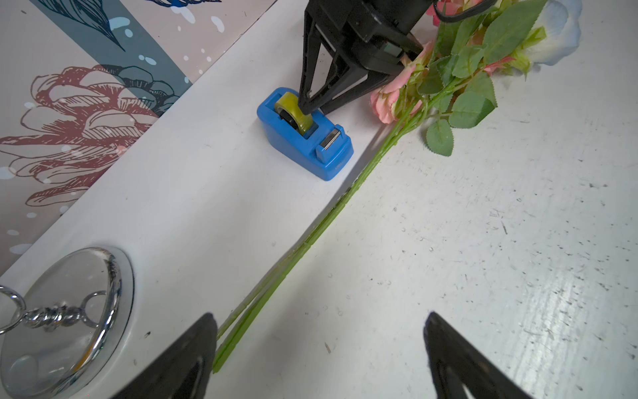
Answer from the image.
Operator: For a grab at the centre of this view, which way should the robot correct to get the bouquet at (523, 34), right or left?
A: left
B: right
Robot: B
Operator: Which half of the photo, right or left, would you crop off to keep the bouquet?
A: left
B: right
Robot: A
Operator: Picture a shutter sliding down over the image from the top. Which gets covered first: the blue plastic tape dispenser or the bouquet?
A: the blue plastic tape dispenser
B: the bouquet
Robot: B
